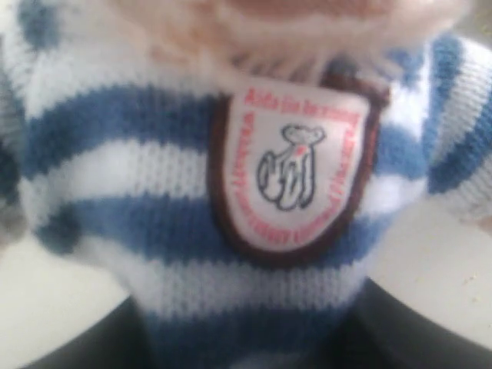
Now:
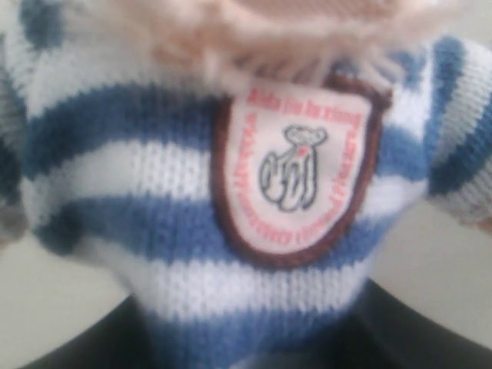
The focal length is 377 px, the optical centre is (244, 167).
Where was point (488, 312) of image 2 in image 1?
[435, 226]
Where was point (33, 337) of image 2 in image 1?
out of view
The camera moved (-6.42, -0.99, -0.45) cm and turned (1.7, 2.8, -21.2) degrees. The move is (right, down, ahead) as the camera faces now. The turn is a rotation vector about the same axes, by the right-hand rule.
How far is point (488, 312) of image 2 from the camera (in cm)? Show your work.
Same point in image 1: (435, 226)
Lens distortion: small
With the camera's turn undone = (435, 226) rotated by (-1.7, -2.8, 21.2) degrees = (379, 297)
Parallax in x = 379 - 488 = -109 px
Pixels from centre = 379 - 244 = 135 px
Depth = (focal length * move right - pixels from centre * move ahead) / parallax = (377 * (-6.42) - 135 * (-0.45)) / (-109) = (-2420.34 - (-60.75)) / (-109) = -2359.59 / (-109) = 21.6 cm
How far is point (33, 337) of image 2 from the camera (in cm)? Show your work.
Same point in image 1: out of view, so can't triangulate
Depth by eye ~ 23.2 cm
